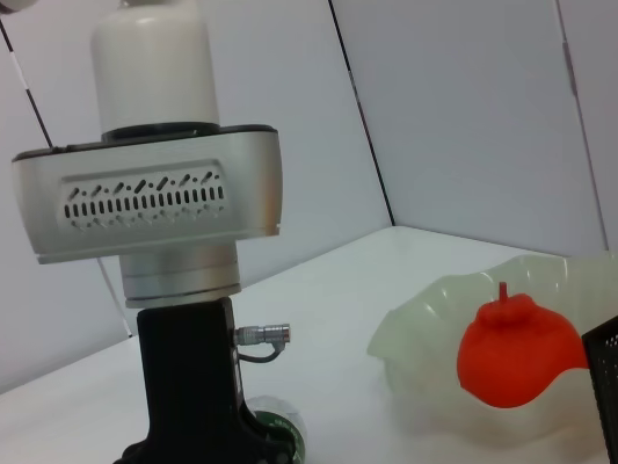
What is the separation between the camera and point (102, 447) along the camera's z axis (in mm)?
640

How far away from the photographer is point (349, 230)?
1031mm

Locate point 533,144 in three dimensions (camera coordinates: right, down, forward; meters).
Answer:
(0.226, -0.088, 0.712)

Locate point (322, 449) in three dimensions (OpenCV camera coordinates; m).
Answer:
(0.010, 0.163, 0.522)

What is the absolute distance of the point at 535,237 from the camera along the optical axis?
0.77 meters

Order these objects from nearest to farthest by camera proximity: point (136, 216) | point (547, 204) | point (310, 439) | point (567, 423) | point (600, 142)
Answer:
point (136, 216) → point (567, 423) → point (310, 439) → point (600, 142) → point (547, 204)

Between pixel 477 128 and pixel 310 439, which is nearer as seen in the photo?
pixel 310 439

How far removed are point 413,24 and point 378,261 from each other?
0.29 metres

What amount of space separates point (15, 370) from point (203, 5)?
20.30 inches

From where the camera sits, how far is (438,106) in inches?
32.92

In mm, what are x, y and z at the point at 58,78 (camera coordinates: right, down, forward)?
(-299, -183, 849)

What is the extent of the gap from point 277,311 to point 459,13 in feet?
1.28

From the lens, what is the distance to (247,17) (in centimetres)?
92.5

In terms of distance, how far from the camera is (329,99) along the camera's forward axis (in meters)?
0.99

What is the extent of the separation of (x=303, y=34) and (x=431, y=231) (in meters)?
0.32

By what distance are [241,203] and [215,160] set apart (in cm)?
2.1

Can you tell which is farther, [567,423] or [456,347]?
[456,347]

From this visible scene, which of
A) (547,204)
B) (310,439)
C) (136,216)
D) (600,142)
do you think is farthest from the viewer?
(547,204)

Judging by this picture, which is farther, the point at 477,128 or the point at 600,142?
the point at 477,128

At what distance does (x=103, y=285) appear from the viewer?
0.91m

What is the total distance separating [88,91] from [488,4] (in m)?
0.48

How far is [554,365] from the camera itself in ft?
1.48

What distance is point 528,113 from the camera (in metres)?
0.70
